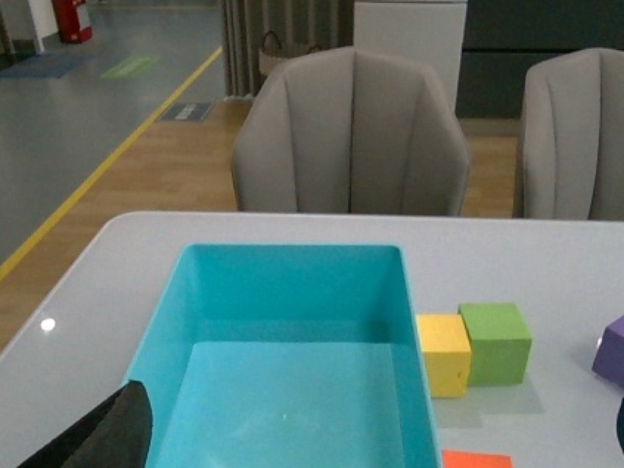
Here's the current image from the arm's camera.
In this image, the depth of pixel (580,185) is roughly 1047 millimeters.
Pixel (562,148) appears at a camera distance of 1032 millimeters.
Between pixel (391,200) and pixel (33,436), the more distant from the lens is pixel (391,200).
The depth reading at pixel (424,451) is 417 millimeters.
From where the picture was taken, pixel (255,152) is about 1027 millimeters away.
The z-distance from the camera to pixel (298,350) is 635 millimeters.
